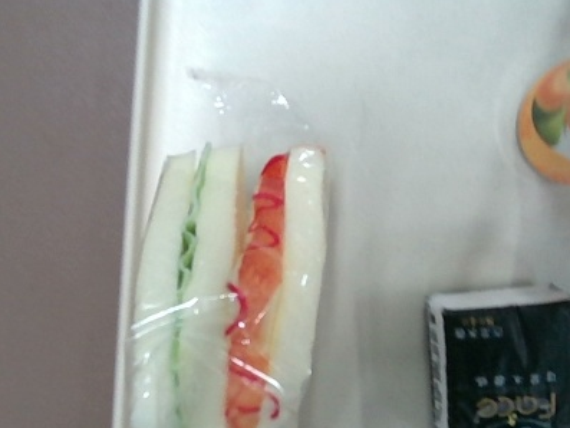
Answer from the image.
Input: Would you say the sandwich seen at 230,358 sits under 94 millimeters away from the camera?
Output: no
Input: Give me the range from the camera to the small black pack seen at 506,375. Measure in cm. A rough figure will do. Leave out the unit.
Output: 21
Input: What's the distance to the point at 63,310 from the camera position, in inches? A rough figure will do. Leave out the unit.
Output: 9
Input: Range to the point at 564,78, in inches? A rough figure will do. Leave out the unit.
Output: 8
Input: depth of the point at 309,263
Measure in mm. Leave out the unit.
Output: 149
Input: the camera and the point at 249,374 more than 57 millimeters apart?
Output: yes
